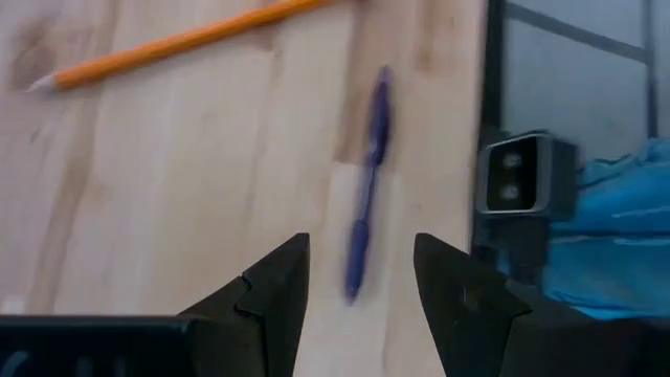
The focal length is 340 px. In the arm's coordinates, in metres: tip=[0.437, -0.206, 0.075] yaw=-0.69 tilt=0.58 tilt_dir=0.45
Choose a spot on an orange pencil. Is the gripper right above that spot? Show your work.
Orange pencil: at (119, 62)
Spot straight below the gripper: (315, 250)
Offset right in the image ≈ -0.105 m
Offset up in the image ≈ 0.094 m
Image right, in the arm's axes = (cos(yaw), sin(yaw)) = (cos(-0.69), sin(-0.69)) = (0.771, -0.637)
Image up, in the arm's axes = (-sin(yaw), cos(yaw)) = (0.637, 0.771)
Move = offset right · image right + offset up · image up = -0.105 · (0.771, -0.637) + 0.094 · (0.637, 0.771) = (-0.021, 0.139) m
New position = tip + move = (0.437, -0.206) + (-0.021, 0.139) = (0.416, -0.067) m
Length of the move = √((-0.021)² + 0.139²) = 0.141 m
Lined up (within 0.02 m)? 0.141 ≥ 0.02, so no
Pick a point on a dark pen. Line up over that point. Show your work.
Dark pen: at (380, 108)
Spot straight below the gripper: (315, 250)
Offset right in the image ≈ 0.038 m
Offset up in the image ≈ 0.086 m
Image right, in the arm's axes = (cos(yaw), sin(yaw)) = (cos(-0.69), sin(-0.69)) = (0.771, -0.637)
Image up, in the arm's axes = (-sin(yaw), cos(yaw)) = (0.637, 0.771)
Move = offset right · image right + offset up · image up = 0.038 · (0.771, -0.637) + 0.086 · (0.637, 0.771) = (0.084, 0.042) m
New position = tip + move = (0.437, -0.206) + (0.084, 0.042) = (0.521, -0.164) m
Length of the move = √(0.084² + 0.042²) = 0.094 m
Lined up to begin with (within 0.02 m)? 0.094 ≥ 0.02, so no
